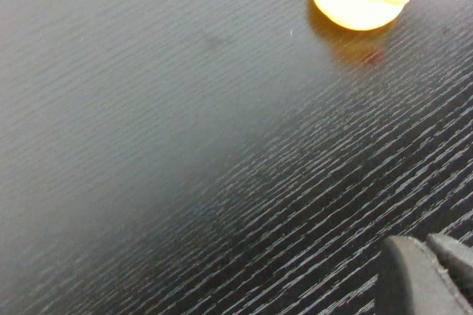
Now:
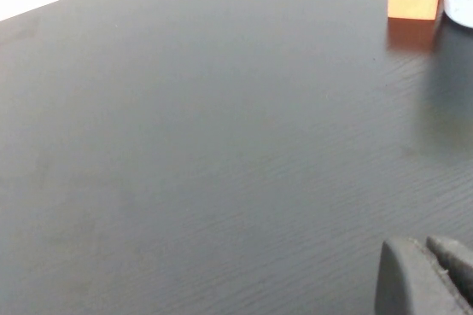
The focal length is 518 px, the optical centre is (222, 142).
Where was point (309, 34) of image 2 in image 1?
out of view
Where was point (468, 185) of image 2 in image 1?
[277, 81]
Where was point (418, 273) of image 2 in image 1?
on the gripper
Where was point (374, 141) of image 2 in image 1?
[176, 29]
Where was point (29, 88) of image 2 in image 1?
out of view
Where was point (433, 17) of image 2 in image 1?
out of view
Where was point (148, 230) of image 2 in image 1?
out of view
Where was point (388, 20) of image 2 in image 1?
out of view
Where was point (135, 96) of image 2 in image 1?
out of view
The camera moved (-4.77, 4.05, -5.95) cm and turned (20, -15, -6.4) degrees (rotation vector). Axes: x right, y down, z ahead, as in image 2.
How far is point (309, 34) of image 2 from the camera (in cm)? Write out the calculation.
Match in image 1: out of view, so can't triangulate
Estimated depth: about 43.9 cm
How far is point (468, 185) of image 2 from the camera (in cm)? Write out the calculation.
Match in image 1: (277, 81)
Lens distortion: small
With the camera's turn undone = (277, 81) rotated by (-20, 15, 6.4) degrees = (422, 283)
Disparity in y = 283 - 185 = 98 px
Pixels from centre = 283 - 142 = 141 px
Depth = (focal length * move down - pixels from centre * move ahead) / disparity = (518 * 4.05 - 141 * (-5.95)) / 98 = (2097.9 - (-838.95)) / 98 = 2936.85 / 98 = 30.0 cm
